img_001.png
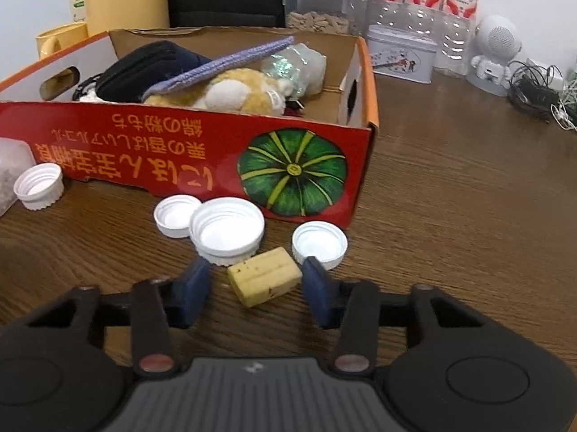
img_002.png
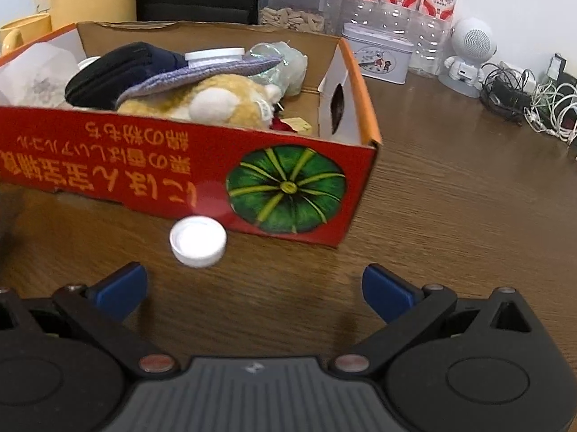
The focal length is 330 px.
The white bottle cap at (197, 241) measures 3 centimeters across.
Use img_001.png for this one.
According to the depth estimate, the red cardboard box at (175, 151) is 19 centimeters from the camera.
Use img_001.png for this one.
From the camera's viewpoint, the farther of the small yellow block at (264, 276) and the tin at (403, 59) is the tin.
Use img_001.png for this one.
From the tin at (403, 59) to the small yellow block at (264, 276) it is 40 centimeters.
